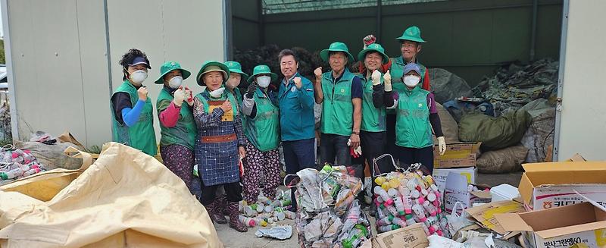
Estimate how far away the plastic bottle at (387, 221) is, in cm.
307.9
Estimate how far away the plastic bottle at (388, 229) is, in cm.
307.4
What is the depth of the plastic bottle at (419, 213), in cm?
298.4
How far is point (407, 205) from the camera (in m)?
2.998
